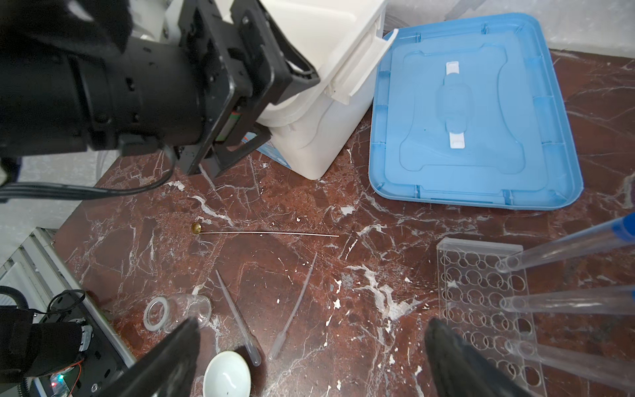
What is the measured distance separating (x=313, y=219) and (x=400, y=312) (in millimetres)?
163

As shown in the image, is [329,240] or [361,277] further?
[329,240]

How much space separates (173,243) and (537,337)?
512mm

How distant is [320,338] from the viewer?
286mm

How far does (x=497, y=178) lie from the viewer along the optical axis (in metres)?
0.299

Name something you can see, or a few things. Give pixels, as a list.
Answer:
- single clear grid-holed rack (474, 309)

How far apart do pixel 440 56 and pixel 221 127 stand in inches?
16.95

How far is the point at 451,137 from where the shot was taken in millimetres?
335

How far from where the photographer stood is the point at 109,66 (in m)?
0.106

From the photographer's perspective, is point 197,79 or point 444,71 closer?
point 197,79

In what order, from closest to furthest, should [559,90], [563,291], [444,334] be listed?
[444,334] → [563,291] → [559,90]

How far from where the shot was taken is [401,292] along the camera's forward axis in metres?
0.282

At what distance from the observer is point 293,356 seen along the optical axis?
0.936 ft

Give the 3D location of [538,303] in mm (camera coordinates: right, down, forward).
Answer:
(252, 106, 244)

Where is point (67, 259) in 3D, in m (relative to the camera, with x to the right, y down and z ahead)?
(-0.485, 0.112, 0.448)

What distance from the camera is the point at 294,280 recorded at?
12.63 inches

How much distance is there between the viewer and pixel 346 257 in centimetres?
31.5

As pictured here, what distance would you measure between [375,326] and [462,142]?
0.889ft
